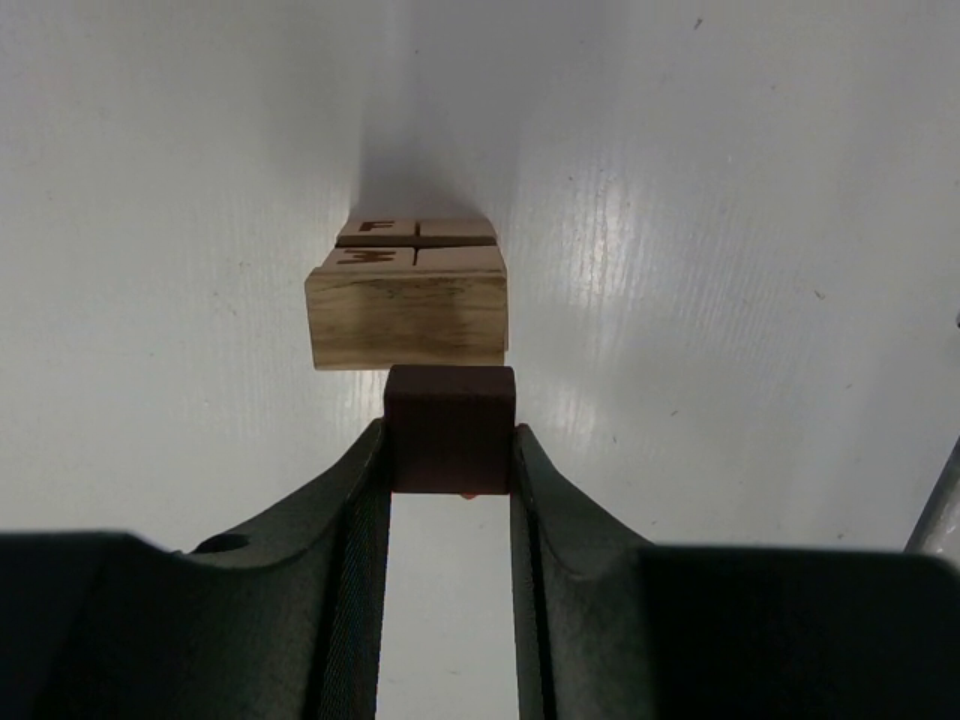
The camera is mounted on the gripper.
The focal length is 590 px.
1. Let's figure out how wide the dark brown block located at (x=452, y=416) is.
I'd put it at 2.8 cm.
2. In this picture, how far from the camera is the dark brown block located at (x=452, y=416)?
Maybe 13.2 cm.
